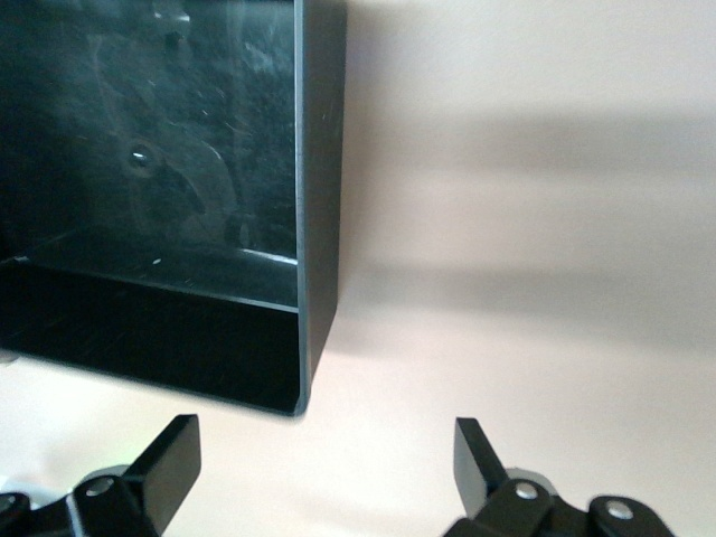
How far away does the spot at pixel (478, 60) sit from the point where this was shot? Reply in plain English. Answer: From where the picture was taken, the spot at pixel (478, 60) is about 9.6 in away.
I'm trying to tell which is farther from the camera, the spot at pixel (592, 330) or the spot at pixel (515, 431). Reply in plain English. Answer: Between the spot at pixel (592, 330) and the spot at pixel (515, 431), the more distant from the lens is the spot at pixel (515, 431).
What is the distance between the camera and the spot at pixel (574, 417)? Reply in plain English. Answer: The spot at pixel (574, 417) has a depth from the camera of 13.3 in.
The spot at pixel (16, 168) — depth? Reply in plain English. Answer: The range from the camera to the spot at pixel (16, 168) is 13.1 in.
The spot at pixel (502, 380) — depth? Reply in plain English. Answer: The range from the camera to the spot at pixel (502, 380) is 13.2 in.
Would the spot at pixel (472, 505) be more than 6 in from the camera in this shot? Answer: No.
